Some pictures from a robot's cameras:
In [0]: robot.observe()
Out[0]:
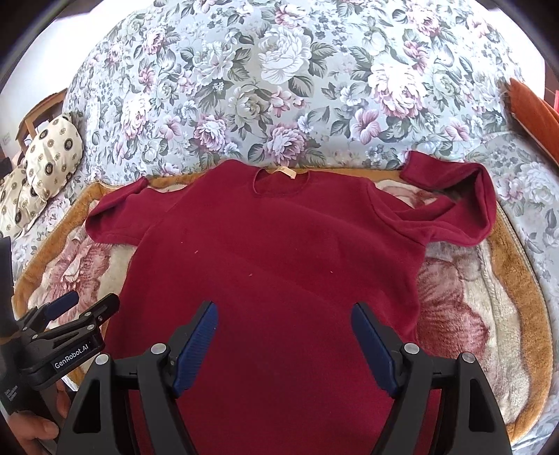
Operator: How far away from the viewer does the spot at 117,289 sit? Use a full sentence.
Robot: As far as I can tell, the spot at 117,289 is 24.3 centimeters from the camera.
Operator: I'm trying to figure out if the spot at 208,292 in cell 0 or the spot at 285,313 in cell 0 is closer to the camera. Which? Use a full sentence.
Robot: Of the spot at 208,292 in cell 0 and the spot at 285,313 in cell 0, the shallower in depth is the spot at 285,313 in cell 0.
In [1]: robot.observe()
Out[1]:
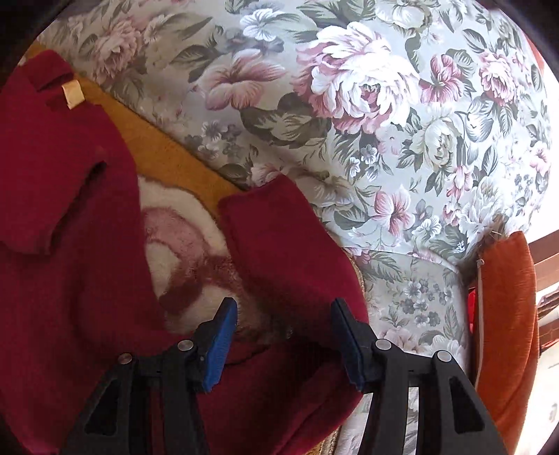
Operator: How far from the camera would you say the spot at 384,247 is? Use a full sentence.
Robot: From the lens, the spot at 384,247 is about 23.4 centimeters away.
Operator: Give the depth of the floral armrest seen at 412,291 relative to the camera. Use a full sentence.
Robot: The distance between the camera and the floral armrest seen at 412,291 comes out to 21.6 centimeters.
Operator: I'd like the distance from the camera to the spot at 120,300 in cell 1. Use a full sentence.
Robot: The spot at 120,300 in cell 1 has a depth from the camera of 9.1 centimeters.
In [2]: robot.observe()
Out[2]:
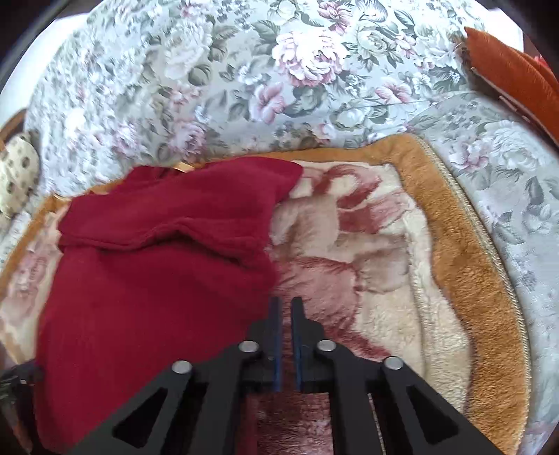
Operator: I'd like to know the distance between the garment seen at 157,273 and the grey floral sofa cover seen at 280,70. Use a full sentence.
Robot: Between the garment seen at 157,273 and the grey floral sofa cover seen at 280,70, the distance is 32.7 centimeters.
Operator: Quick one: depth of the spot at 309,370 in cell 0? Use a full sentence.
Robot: In camera coordinates, the spot at 309,370 in cell 0 has a depth of 15.1 centimeters.
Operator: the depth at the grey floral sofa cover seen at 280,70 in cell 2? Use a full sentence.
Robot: The estimated depth of the grey floral sofa cover seen at 280,70 in cell 2 from the camera is 25.1 centimeters.
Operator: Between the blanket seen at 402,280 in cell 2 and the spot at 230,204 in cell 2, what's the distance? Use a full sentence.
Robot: The actual distance between the blanket seen at 402,280 in cell 2 and the spot at 230,204 in cell 2 is close to 16.2 centimeters.
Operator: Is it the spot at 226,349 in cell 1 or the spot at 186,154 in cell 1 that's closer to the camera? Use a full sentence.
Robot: Of the spot at 226,349 in cell 1 and the spot at 186,154 in cell 1, nearest the camera position is the spot at 226,349 in cell 1.
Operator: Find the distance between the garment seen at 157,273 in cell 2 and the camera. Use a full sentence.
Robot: The camera sees the garment seen at 157,273 in cell 2 at a depth of 16.0 centimeters.
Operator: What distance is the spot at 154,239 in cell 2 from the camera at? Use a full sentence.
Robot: As far as I can tell, the spot at 154,239 in cell 2 is 17.7 centimeters from the camera.
